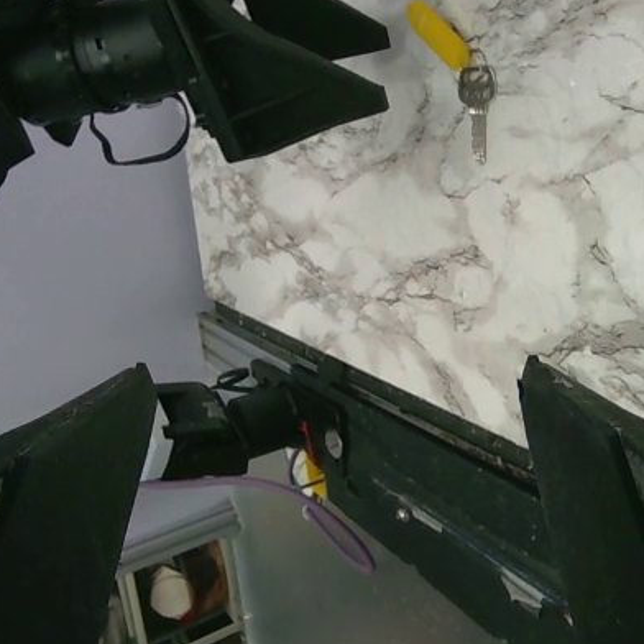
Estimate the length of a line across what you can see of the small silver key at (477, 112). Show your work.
Physical size ~ 5.2 cm
Edge pixels: (477, 66), (477, 161)
Apparent size = 161 - 66 = 95 px
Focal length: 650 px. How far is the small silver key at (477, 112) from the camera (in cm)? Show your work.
Distance from the camera = focal length * physical size / apparent size = 650 * 5.2 / 95 = 35.6 cm
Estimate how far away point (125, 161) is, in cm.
76.5
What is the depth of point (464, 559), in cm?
45.5
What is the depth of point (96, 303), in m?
0.820
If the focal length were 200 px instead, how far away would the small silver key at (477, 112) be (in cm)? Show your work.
Distance from the camera = focal length * physical size / apparent size = 200 * 5.2 / 95 = 10.9 cm
